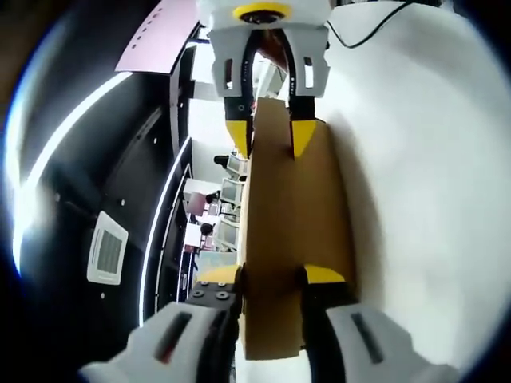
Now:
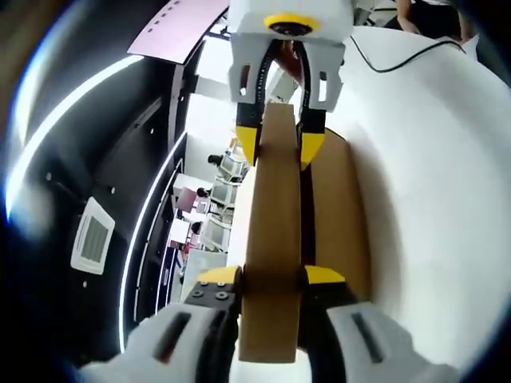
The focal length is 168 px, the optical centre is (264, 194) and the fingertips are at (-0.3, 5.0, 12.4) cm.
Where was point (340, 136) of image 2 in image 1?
[323, 121]
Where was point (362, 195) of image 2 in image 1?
[344, 183]
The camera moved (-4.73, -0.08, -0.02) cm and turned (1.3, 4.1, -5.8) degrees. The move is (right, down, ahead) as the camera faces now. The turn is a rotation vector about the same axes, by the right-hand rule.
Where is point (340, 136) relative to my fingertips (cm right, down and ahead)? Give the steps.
Match in image 1: (323, 121)
Lens distortion: too large to triangulate
Depth by eye: about 27.5 cm
Right of the camera: about 14.0 cm
Down from the camera: about -10.7 cm
From the fingertips = (right, down, depth) - fingertips = (14.0, -10.7, 27.5) - (-0.3, 5.0, 12.4) = (14.3, -15.7, 15.1) cm
If I closed now, would that point be between the fingertips? no
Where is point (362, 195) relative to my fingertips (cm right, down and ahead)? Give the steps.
Match in image 1: (344, 183)
Lens distortion: too large to triangulate
Depth by eye: about 20.8 cm
Right of the camera: about 13.9 cm
Down from the camera: about 0.1 cm
From the fingertips = (right, down, depth) - fingertips = (13.9, 0.1, 20.8) - (-0.3, 5.0, 12.4) = (14.2, -4.9, 8.4) cm
If I closed now, would that point be between the fingertips? no
